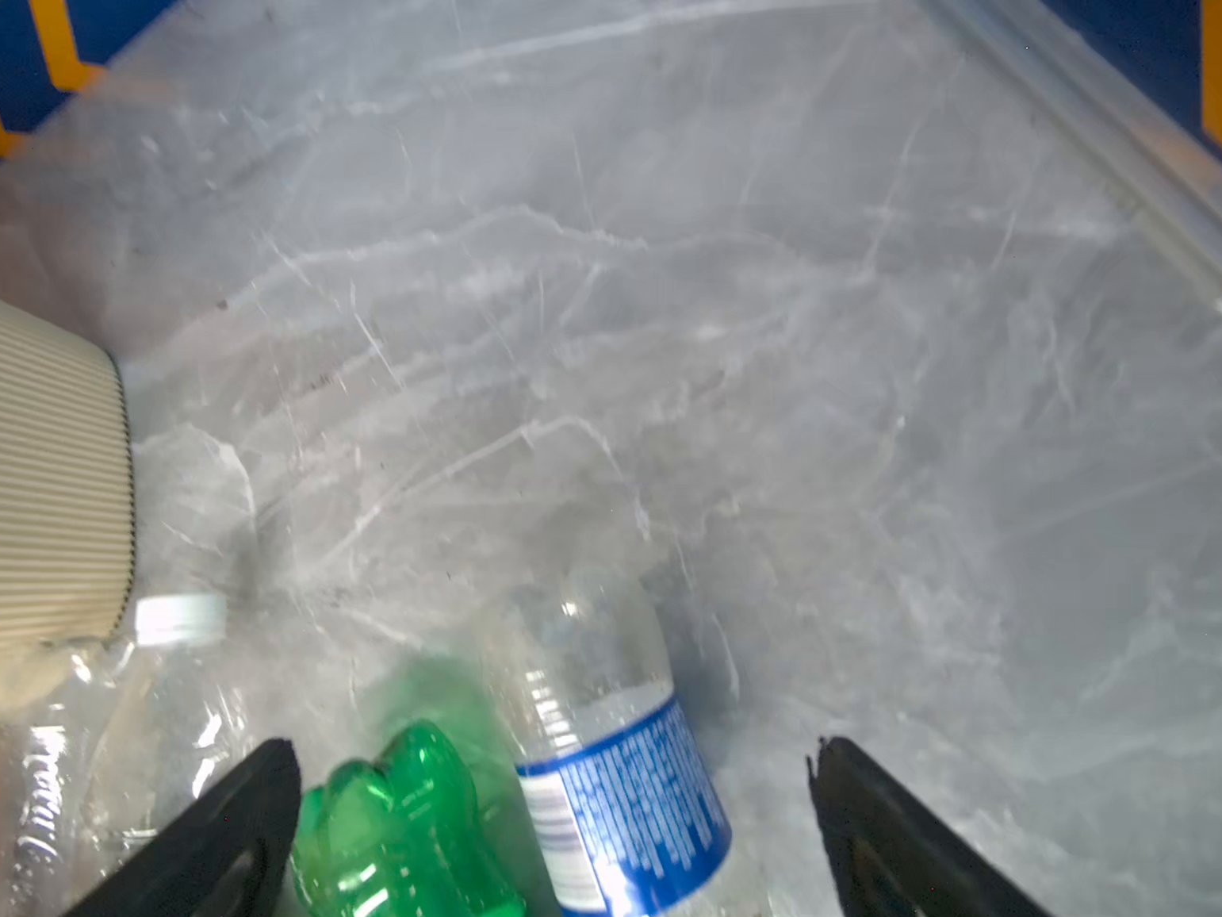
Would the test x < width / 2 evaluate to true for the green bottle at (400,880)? yes
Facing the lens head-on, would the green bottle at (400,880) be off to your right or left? right
